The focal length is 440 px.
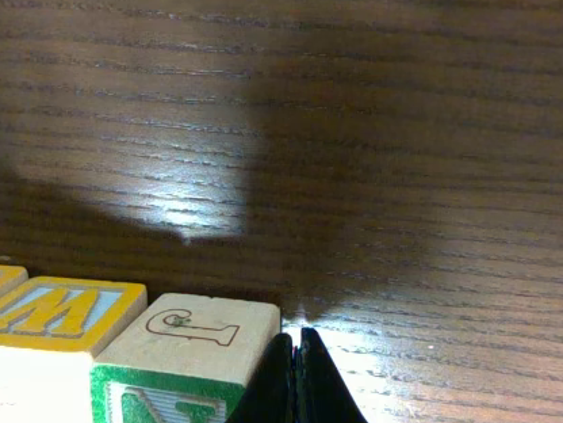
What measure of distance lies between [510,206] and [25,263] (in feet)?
0.38

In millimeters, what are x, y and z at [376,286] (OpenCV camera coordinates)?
(22, 17, 101)

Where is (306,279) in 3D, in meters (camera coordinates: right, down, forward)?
(0.006, 0.016, 0.103)

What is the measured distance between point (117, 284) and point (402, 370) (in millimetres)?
72

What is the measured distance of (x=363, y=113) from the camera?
0.301 ft

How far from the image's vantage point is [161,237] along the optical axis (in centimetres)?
10.3

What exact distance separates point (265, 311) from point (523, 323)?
0.06 metres

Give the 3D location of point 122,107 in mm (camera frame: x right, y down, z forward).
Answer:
(-35, -23, 96)

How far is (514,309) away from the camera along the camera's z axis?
0.327ft

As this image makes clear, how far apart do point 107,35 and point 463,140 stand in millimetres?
78

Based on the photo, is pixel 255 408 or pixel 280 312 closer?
pixel 255 408

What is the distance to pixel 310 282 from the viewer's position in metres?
0.10

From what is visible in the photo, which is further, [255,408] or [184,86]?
[184,86]

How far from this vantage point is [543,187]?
0.09 meters

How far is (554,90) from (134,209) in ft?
0.31

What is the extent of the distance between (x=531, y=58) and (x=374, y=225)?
0.150 feet

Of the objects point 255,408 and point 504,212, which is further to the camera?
point 504,212

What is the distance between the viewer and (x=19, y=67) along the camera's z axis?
0.10 metres

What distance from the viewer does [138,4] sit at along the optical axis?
0.09 meters

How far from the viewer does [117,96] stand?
96 mm

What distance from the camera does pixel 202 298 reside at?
103mm
